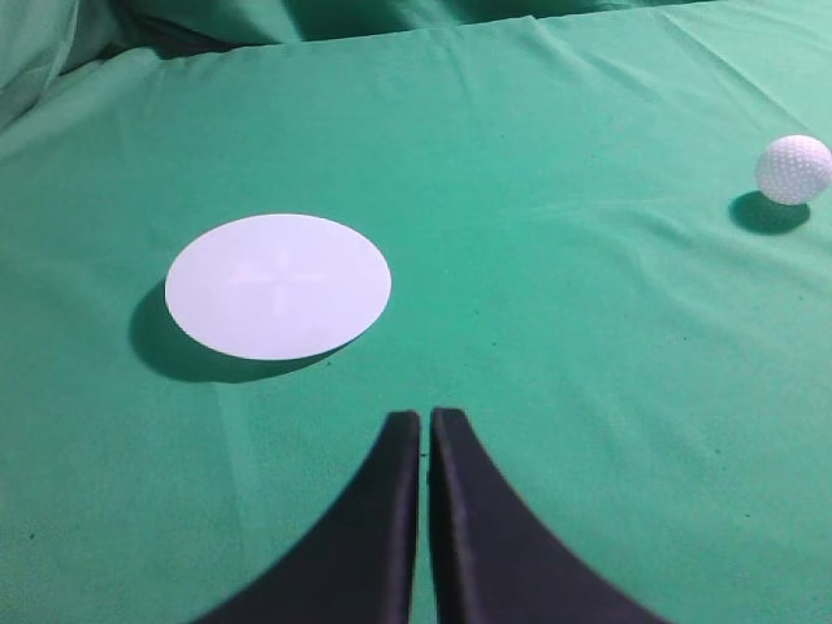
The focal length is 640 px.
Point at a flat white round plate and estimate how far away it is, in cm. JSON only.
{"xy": [280, 287], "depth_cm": 34.5}
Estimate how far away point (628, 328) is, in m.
0.32
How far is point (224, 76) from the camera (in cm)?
60.5
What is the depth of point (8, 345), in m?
0.33
